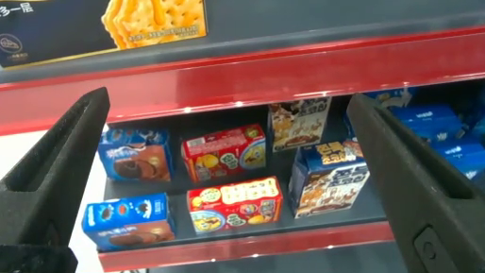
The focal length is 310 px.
Say which is more distant from the camera: the glossy red shelf lip @ (342, 67) or the cracker box @ (227, 206).
A: the glossy red shelf lip
B: the cracker box
B: the cracker box
Tell me how far it is between the cracker box @ (227, 206) and the glossy red shelf lip @ (342, 67).
A: 46.6 cm
B: 29.5 cm
B: 29.5 cm
What size is the cracker box @ (227, 206) along its longest edge?
A: 6.8 cm
B: 14.0 cm
B: 14.0 cm
